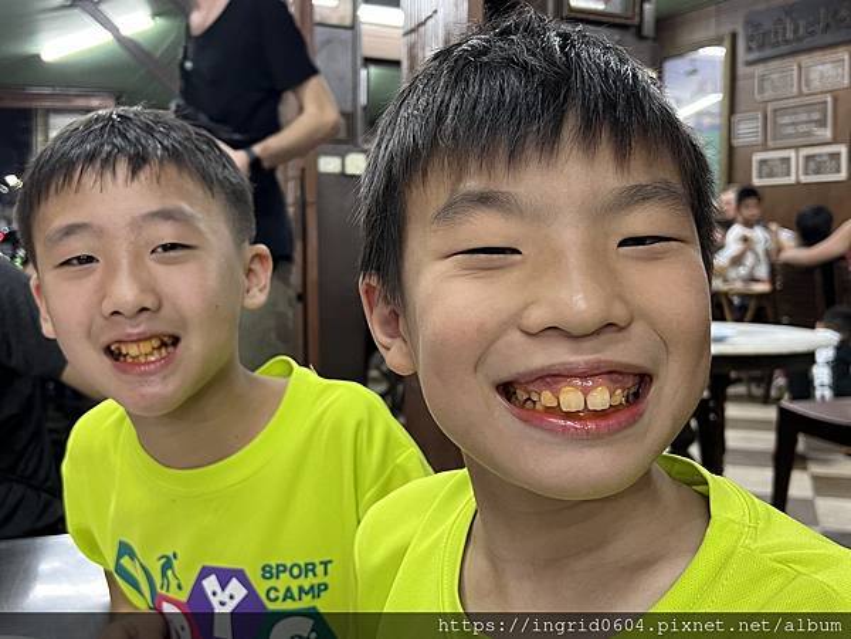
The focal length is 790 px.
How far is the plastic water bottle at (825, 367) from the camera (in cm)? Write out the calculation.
Edges: (827, 328), (820, 400)
Real size ≈ 30.3 cm
Size in the image = √((827 - 820)² + (400 - 328)²) = 72 px
Distance from the camera = focal length × real size / size in the image = 790 × 30.3 / 72 = 332.5 cm
